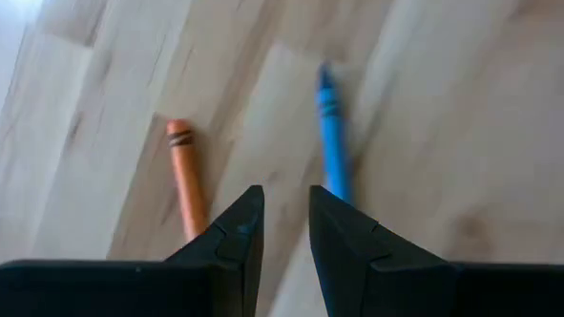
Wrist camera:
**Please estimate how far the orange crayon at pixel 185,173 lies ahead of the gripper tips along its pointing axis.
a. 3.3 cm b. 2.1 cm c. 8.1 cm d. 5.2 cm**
a

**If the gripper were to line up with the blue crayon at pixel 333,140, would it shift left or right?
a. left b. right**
b

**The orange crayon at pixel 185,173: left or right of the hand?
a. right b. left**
b

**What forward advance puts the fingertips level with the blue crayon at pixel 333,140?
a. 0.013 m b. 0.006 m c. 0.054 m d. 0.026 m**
d

